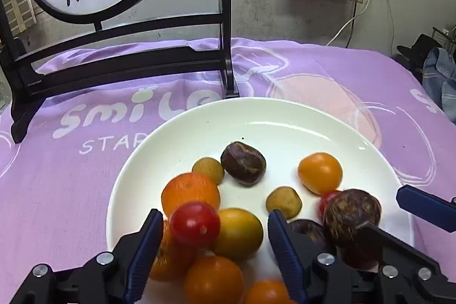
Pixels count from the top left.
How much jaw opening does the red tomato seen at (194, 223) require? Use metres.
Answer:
0.029 m.
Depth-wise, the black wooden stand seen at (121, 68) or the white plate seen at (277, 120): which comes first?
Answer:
The white plate.
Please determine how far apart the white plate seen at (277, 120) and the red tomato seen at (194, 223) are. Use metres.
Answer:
0.169 m.
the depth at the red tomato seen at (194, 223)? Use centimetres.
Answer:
11.9 cm.
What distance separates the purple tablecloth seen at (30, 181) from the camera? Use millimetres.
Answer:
211 mm.
